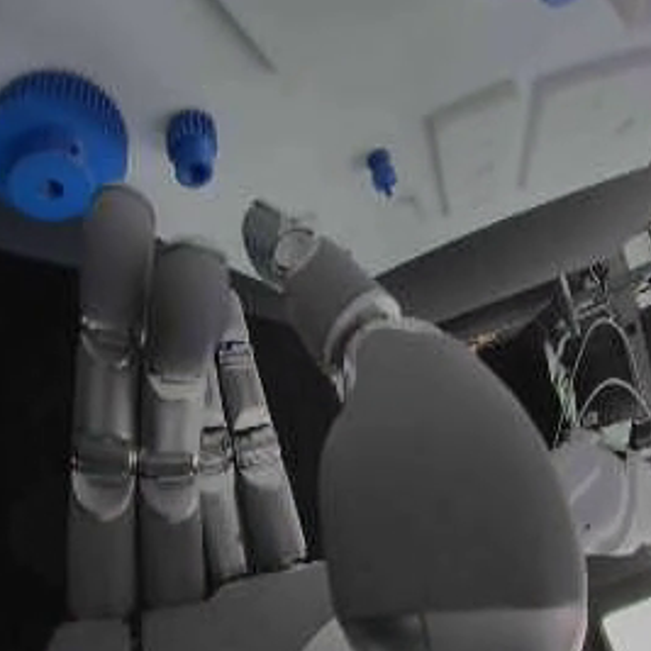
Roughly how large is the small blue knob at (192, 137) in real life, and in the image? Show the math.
True span ≈ 2.6 cm
Opposite edges: (192, 110), (192, 186)
Span in pixels = 186 − 110 = 76 px
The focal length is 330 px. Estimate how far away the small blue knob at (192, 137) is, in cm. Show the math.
Depth = focal length × true span / span in pixels = 330 × 2.6 / 76 = 11.3 cm
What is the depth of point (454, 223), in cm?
26.0
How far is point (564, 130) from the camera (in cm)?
15.4
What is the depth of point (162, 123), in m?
0.114
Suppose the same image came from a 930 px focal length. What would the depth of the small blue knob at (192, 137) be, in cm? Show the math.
Depth = focal length × true span / span in pixels = 930 × 2.6 / 76 = 31.8 cm
